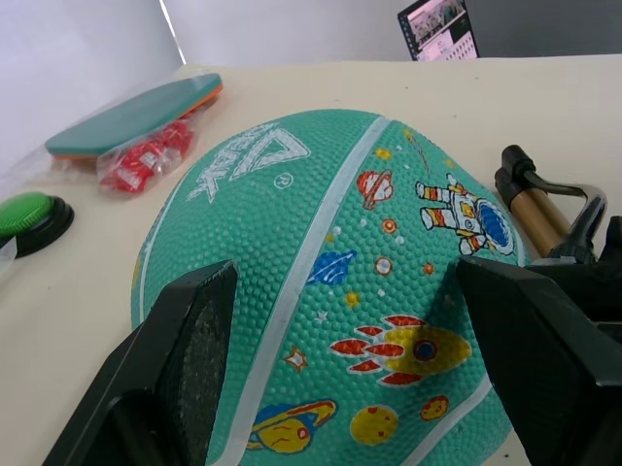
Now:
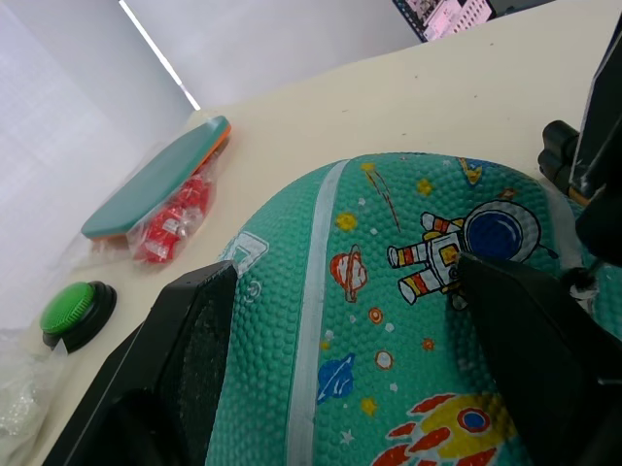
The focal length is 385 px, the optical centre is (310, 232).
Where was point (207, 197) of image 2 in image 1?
[188, 144]
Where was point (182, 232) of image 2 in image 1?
[158, 168]
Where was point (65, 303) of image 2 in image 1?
[19, 208]
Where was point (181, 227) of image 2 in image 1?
[158, 163]
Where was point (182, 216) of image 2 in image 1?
[162, 153]
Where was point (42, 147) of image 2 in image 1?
[17, 49]
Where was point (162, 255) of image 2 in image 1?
[134, 185]
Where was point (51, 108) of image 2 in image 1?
[37, 13]
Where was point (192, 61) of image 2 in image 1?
[193, 15]
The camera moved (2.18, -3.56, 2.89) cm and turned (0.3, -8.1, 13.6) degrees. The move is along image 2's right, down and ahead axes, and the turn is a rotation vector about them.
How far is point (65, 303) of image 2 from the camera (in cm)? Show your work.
Same point in image 1: (19, 208)
Lens distortion: small
With the camera's turn undone = (19, 208) rotated by (-0.3, 8.1, -13.6) degrees = (99, 269)
Parallax in x = 99 - 65 = 34 px
Pixels from centre = 99 - 310 = -211 px
Depth = (focal length · move right - pixels from centre · move ahead) / parallax = (385 · 2.18 - (-211) · 2.89) / 34 = (839.3 - (-609.79)) / 34 = 1449.09 / 34 = 42.6 cm
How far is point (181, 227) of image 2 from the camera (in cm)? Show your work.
Same point in image 1: (158, 163)
Lens distortion: small
With the camera's turn undone = (158, 163) rotated by (-0.3, 8.1, -13.6) degrees = (207, 198)
Parallax in y = 198 - 227 = -29 px
Pixels from centre = 198 - 232 = -34 px
Depth = (focal length · move down - pixels from centre · move ahead) / parallax = (385 · (-3.56) - (-34) · 2.89) / (-29) = (-1370.6 - (-98.26)) / (-29) = -1272.34 / (-29) = 43.9 cm
